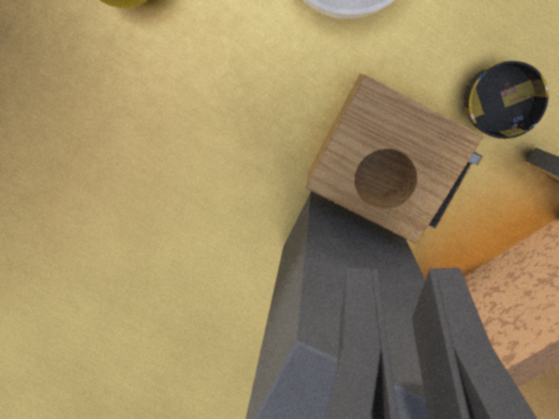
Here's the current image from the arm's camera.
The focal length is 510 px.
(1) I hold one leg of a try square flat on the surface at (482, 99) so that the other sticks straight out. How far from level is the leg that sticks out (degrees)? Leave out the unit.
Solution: 90
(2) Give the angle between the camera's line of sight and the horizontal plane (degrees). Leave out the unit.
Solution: 73
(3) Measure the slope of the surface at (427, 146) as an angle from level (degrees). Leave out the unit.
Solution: 0
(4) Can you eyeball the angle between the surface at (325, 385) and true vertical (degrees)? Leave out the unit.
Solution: 90
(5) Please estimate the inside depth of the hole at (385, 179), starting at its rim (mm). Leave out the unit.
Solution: 36
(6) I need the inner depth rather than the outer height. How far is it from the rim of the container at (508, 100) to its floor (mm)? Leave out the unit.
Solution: 15
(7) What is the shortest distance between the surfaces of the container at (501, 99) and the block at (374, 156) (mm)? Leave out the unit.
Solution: 4
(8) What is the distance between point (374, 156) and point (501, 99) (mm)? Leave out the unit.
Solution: 81
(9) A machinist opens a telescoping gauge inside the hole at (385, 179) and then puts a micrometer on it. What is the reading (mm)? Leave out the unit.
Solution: 34
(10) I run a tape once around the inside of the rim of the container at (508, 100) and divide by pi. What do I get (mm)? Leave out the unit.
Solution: 41
